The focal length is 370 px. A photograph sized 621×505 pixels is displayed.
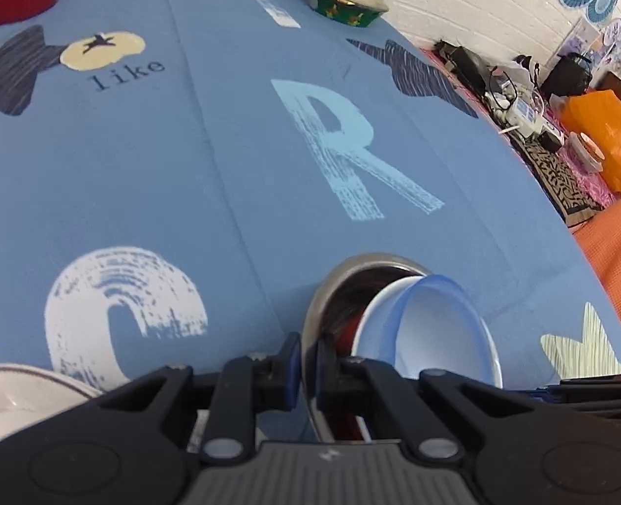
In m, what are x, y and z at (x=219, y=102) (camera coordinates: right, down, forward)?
(-0.091, -0.148, 0.335)

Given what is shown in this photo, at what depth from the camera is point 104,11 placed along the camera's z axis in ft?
1.28

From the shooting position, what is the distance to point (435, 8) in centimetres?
76.4

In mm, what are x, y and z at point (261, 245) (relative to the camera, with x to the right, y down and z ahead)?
(-35, -5, 260)

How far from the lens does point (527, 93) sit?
85.6 centimetres

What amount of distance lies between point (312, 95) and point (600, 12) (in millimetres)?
1449

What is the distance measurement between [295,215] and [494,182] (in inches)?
11.38

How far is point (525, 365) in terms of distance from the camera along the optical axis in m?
0.28

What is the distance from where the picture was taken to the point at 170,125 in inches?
11.70

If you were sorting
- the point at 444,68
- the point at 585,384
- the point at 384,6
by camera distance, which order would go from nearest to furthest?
1. the point at 585,384
2. the point at 384,6
3. the point at 444,68

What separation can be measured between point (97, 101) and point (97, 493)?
349mm

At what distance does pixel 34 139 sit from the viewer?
9.48 inches

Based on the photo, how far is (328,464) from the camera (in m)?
0.06

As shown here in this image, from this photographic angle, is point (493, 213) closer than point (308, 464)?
No

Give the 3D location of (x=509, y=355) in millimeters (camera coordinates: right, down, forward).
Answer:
(170, 89, 276)

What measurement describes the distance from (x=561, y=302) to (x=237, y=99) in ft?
1.36

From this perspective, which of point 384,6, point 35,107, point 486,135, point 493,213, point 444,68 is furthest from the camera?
point 444,68

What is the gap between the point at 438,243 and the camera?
32.1 centimetres

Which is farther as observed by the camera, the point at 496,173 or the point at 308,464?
the point at 496,173

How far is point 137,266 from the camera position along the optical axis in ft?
0.72

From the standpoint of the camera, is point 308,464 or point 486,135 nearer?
point 308,464

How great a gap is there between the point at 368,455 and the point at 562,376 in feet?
1.10

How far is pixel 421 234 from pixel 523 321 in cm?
13.3
